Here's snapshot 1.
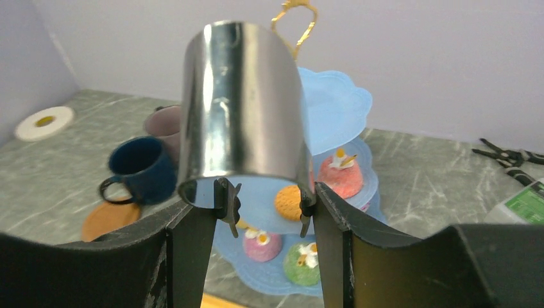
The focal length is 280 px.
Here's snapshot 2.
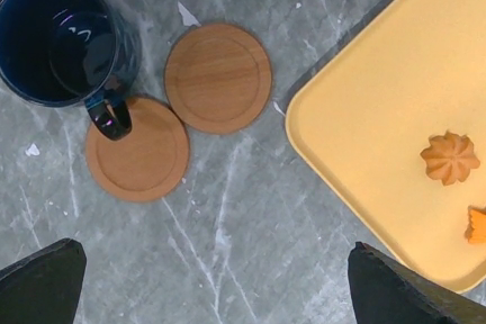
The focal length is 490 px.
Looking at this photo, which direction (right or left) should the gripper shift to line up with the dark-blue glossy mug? Left.
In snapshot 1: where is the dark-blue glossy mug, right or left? Left.
